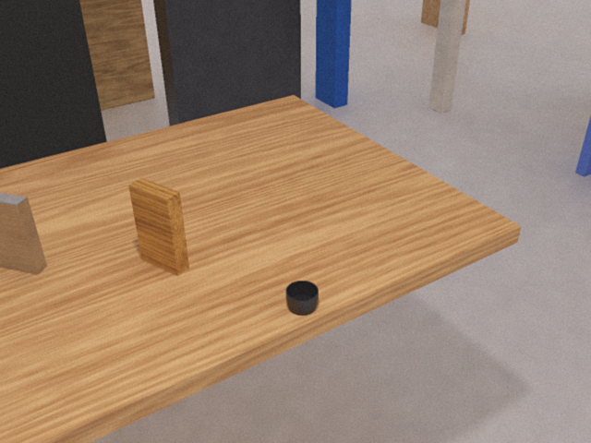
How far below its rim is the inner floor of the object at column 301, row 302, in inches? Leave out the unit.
0.8

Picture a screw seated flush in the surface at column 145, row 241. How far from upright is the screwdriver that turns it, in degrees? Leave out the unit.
90

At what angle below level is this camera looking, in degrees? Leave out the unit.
33

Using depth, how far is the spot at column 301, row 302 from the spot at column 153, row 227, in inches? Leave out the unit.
7.9

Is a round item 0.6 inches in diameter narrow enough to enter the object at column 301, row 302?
yes

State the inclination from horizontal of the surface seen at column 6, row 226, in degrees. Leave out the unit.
90

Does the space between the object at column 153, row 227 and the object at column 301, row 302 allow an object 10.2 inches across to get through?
no

